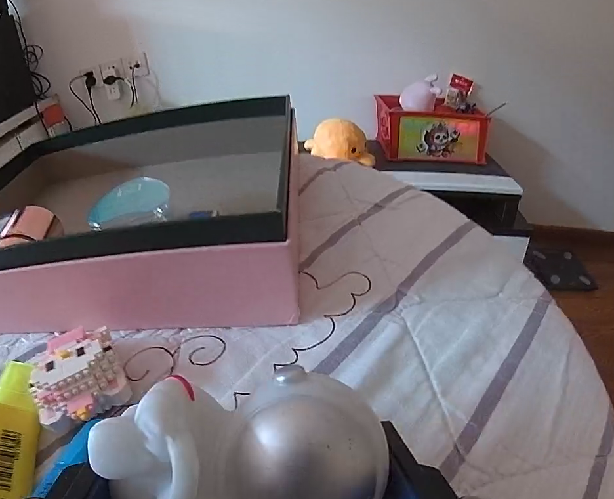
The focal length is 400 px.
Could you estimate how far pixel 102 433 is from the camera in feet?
0.250

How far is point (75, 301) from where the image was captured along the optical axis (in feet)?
0.585

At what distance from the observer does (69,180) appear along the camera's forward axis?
0.373m

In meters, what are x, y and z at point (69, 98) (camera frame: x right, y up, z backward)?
(-0.793, 0.574, -1.178)

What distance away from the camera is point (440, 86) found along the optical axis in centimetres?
122.1

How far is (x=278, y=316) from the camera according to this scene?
0.605 ft

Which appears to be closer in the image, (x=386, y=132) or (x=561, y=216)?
(x=386, y=132)

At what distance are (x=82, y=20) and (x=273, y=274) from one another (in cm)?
137.8

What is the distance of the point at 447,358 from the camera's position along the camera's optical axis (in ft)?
0.537

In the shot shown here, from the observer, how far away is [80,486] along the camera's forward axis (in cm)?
6.6

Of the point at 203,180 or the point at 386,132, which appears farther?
the point at 386,132

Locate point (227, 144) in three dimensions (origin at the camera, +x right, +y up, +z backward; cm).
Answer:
(-7.1, 10.1, -36.8)

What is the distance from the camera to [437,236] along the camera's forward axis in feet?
0.796

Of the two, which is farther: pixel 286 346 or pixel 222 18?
pixel 222 18

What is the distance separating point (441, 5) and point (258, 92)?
676 mm

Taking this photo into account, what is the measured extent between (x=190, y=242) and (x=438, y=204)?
0.189m

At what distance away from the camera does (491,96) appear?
1243 mm

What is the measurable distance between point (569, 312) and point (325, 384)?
1.428m

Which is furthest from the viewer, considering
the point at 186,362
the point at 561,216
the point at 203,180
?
the point at 561,216

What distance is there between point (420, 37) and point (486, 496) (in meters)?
1.332

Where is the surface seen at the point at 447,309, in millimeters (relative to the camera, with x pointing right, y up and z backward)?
(69, -27, -189)

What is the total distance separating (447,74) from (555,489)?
135.0 cm

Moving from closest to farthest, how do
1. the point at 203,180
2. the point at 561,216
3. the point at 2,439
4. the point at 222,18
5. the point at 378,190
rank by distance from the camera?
the point at 2,439
the point at 378,190
the point at 203,180
the point at 222,18
the point at 561,216
